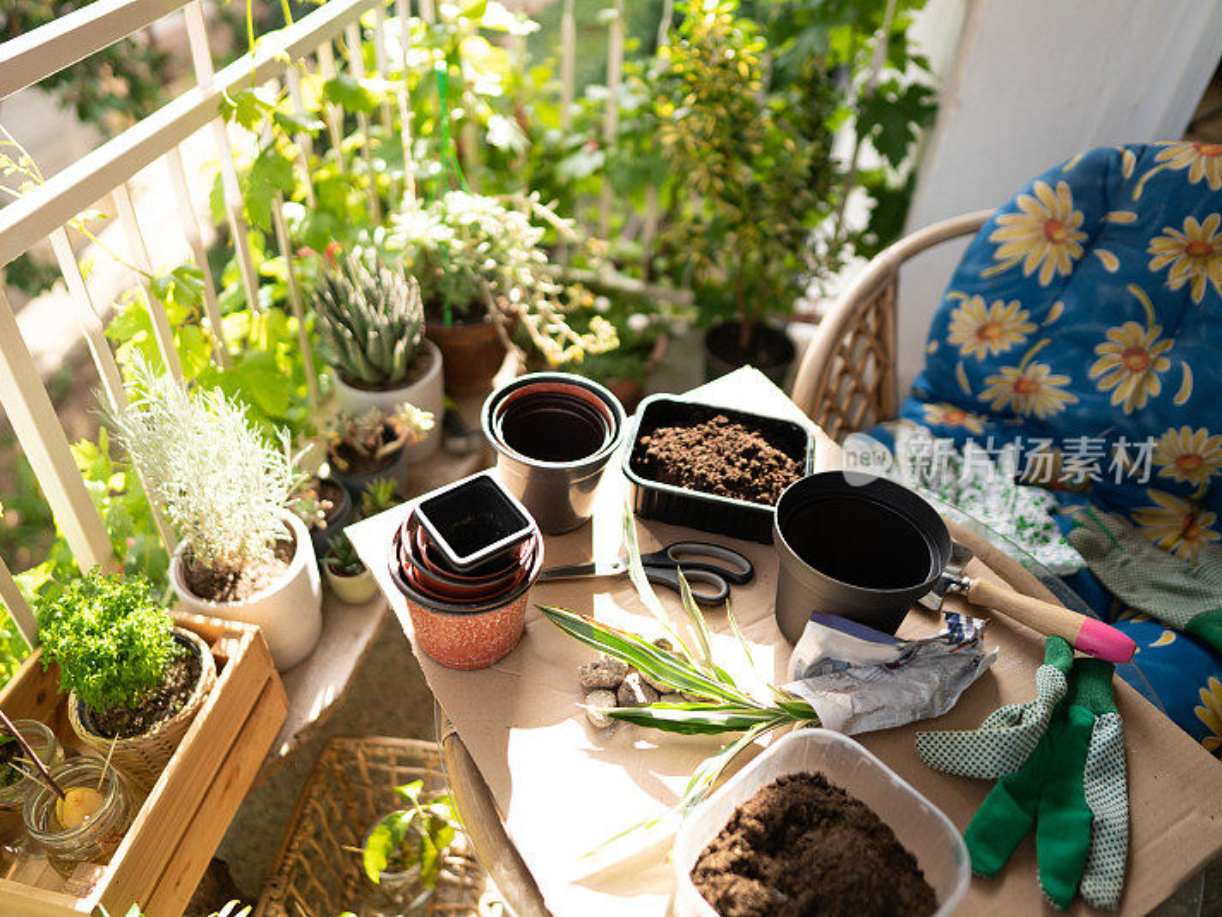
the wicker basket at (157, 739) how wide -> 4.7in, roughly.
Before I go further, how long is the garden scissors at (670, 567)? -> That's around 6.8in.
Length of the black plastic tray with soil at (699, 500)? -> around 6.2in
